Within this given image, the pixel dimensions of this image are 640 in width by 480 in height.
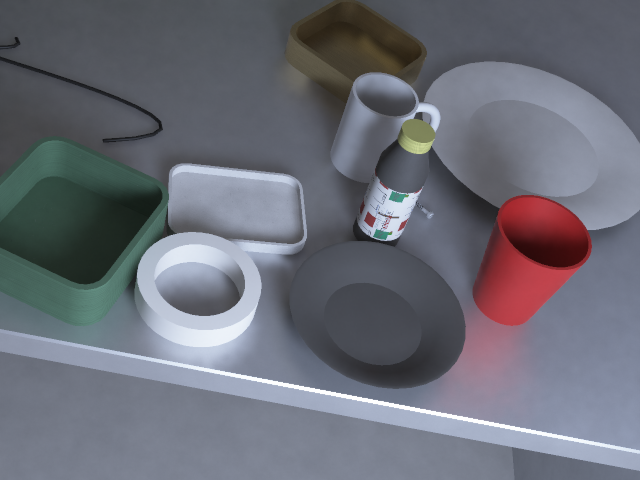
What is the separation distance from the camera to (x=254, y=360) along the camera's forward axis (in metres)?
0.79

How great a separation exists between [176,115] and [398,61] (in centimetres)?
28.5

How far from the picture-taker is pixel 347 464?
5.972 ft

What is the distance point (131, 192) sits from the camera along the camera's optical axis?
2.778ft

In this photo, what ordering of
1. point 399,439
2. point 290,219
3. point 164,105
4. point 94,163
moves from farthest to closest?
point 399,439 → point 164,105 → point 290,219 → point 94,163

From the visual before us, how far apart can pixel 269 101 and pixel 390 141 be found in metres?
0.16

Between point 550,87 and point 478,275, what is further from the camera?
point 550,87

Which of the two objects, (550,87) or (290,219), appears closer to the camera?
(290,219)

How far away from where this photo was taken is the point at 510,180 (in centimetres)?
101.1

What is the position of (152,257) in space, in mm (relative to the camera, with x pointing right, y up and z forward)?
(-140, -15, 805)

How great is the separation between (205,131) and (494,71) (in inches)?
14.45

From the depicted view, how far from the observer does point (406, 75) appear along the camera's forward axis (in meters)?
1.05

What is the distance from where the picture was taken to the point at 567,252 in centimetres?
86.2

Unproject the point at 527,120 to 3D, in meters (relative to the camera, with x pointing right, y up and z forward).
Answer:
(0.234, 0.135, 1.086)

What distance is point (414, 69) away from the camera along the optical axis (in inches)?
41.86

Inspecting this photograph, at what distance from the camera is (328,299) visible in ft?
2.77

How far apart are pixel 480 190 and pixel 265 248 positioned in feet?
0.80
